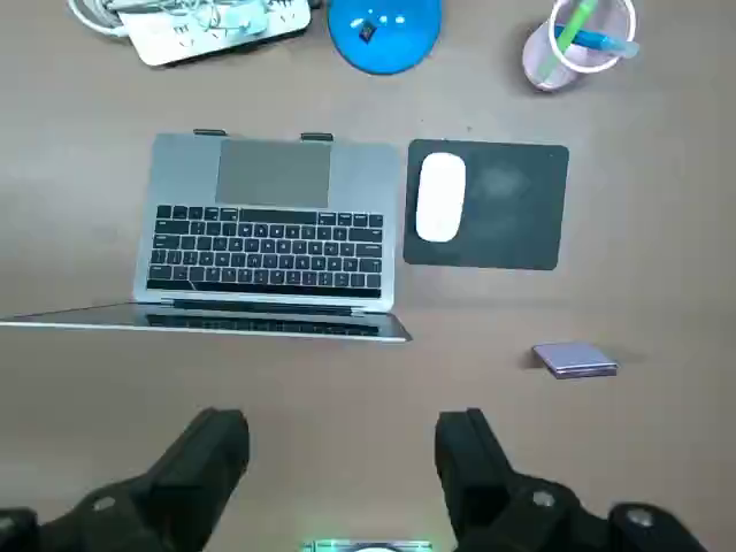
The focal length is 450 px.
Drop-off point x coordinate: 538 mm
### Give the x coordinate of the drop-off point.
The drop-off point's x coordinate is 538 mm.

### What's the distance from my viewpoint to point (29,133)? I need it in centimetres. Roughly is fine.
58 centimeters

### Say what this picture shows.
It shows a robot's view of a desk with an open laptop, a mouse on a dark pad and a few other items.

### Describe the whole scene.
An open silver laptop sits on a brownish desk, next to a white mouse on a dark mouse pad. A white power strip, a round blue object and a cup of pens are along the top, and a small flat purplish object lies on the right. Two black gripper parts reach in from the bottom.

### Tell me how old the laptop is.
Can't tell from the photo.

